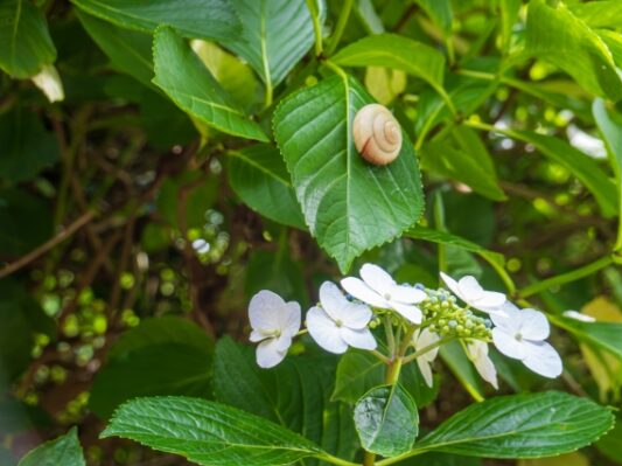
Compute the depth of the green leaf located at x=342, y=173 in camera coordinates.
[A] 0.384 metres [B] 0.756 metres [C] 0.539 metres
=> C
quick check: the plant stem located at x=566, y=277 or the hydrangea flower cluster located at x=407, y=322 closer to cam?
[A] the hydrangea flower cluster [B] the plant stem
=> A
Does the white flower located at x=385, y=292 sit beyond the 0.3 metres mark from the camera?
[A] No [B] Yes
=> B
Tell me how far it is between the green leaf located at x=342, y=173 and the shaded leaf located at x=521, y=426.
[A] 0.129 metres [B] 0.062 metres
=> A
